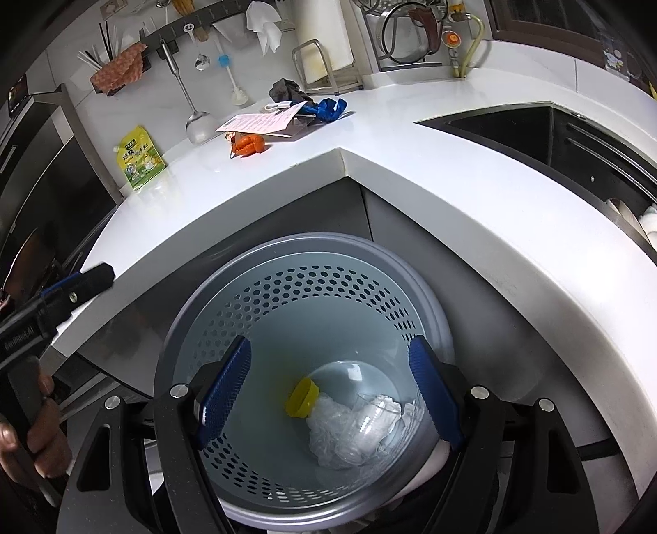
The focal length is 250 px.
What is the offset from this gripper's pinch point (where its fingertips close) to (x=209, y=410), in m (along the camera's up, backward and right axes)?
(-0.006, 0.062, -0.040)

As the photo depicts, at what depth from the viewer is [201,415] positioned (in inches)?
2.51

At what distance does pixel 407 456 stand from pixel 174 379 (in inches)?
8.81

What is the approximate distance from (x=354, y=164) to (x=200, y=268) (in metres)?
0.199

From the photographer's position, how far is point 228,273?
26.5 cm

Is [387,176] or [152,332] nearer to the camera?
[387,176]

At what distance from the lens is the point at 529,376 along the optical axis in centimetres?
13.6

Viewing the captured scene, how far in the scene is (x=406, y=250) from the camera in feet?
0.861

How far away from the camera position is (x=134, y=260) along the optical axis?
0.212 metres

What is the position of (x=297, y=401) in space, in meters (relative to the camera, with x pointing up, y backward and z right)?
(-0.191, -0.363, -0.051)

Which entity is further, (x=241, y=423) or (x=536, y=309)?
(x=241, y=423)

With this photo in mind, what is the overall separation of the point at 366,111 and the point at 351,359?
0.395 metres

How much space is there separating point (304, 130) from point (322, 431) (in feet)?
1.445

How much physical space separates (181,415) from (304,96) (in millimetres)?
410

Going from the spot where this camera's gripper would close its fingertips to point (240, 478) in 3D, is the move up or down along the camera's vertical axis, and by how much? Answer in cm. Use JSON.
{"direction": "down", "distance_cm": 14.8}

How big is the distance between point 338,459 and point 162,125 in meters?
0.905

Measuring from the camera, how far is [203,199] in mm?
246

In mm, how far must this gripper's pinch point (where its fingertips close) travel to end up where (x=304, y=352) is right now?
272

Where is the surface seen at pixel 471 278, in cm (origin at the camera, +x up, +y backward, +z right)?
(0.2, -17.3, 10.9)

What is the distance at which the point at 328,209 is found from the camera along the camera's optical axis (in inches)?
11.41

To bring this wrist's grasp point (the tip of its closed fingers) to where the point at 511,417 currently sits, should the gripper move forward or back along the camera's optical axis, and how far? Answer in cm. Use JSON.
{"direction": "back", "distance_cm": 6.9}

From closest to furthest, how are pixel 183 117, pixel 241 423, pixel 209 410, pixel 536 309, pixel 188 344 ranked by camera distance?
pixel 209 410 → pixel 536 309 → pixel 188 344 → pixel 241 423 → pixel 183 117

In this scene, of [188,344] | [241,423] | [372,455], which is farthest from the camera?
[372,455]

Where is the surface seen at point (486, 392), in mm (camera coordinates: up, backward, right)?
(-39, -69, 55)

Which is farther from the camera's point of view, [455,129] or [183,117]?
[183,117]

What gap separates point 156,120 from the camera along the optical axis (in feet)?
1.635

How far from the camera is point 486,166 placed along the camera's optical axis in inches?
5.78
